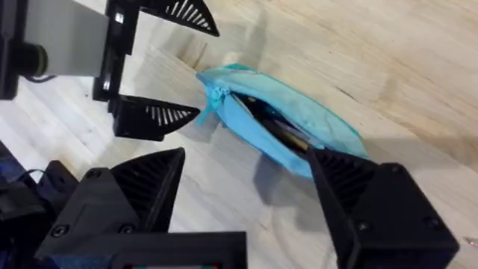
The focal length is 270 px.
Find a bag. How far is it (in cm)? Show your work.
Position in the image: (271, 115)
Opposite edges: (263, 152), (295, 90)
Apparent size = sqrt((295 - 263)^2 + (152 - 90)^2) = 70 px
Physical size ≈ 8.7 cm
Distance from the camera = focal length * physical size / apparent size = 270 * 8.7 / 70 = 33.6 cm
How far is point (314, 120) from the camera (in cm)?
27.7
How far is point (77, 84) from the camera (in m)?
0.51
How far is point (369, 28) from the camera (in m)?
0.35
